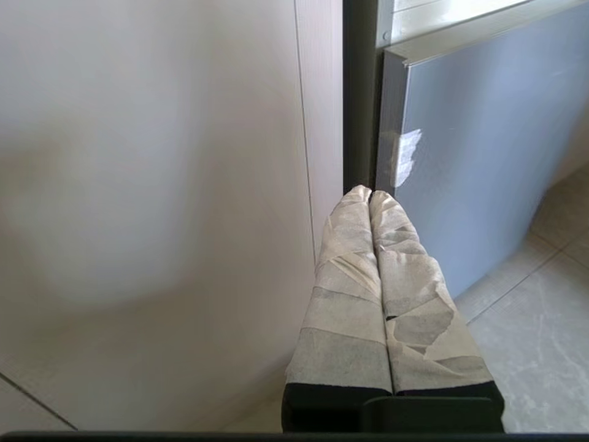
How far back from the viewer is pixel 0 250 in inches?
17.40

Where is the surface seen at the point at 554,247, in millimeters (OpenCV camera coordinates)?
(846, 84, 1250)

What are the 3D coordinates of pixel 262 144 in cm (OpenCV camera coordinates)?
(-4.1, -10.1, 54.1)

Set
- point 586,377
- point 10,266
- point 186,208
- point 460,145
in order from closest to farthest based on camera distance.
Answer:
point 10,266 → point 186,208 → point 460,145 → point 586,377

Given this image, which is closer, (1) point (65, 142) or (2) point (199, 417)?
(1) point (65, 142)

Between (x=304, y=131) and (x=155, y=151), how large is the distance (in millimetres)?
201

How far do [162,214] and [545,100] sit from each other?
0.71 metres

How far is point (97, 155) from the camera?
17.19 inches

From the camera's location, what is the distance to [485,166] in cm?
74.9

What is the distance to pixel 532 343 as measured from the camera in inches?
40.49

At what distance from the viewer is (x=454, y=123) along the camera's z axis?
1.992ft

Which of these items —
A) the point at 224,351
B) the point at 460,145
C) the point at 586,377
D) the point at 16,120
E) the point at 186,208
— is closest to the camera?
the point at 16,120

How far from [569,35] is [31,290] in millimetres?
875

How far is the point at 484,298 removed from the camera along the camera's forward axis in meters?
1.14

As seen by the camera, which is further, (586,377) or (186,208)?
(586,377)

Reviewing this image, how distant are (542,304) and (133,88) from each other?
117.1 centimetres

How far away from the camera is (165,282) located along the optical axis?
0.59 m

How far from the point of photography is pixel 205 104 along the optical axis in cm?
46.5

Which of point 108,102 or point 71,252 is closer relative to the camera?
point 108,102

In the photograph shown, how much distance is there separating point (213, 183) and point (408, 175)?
0.29 meters

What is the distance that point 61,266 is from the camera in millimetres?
489

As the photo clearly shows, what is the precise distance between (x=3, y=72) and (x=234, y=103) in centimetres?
20.9

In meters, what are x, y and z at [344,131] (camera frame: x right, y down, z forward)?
(0.081, -0.148, 0.664)
